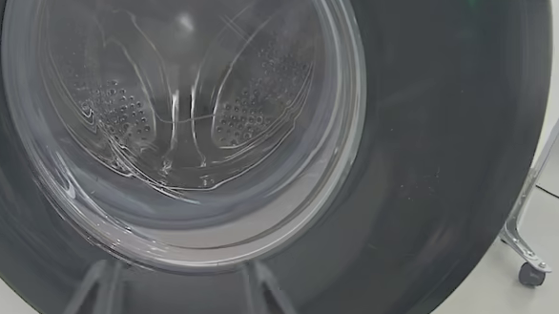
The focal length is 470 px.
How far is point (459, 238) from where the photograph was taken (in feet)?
0.975

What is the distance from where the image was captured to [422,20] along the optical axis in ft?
0.917

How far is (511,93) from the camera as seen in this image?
0.891 feet

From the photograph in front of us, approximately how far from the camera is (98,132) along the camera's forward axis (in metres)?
0.450

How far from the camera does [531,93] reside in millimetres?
272

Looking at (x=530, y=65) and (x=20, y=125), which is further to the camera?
(x=20, y=125)

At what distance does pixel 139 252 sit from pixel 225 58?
7.63 inches

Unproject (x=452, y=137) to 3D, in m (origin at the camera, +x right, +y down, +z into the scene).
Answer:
(0.096, -0.009, 0.288)

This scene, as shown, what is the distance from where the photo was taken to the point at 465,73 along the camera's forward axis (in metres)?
0.278

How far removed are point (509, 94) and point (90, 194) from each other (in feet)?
1.132

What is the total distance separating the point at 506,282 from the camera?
3.849ft

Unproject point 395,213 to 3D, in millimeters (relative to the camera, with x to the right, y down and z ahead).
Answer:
(73, 37, 311)

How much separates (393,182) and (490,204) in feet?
0.178

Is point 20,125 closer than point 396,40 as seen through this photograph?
No

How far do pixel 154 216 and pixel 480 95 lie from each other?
0.295m

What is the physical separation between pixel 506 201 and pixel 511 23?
0.314 feet

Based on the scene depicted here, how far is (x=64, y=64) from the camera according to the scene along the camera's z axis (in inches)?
16.31

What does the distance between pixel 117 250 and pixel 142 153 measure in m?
0.105

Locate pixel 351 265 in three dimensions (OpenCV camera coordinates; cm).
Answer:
(5.0, 7.5, 32.8)

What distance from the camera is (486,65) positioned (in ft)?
0.896
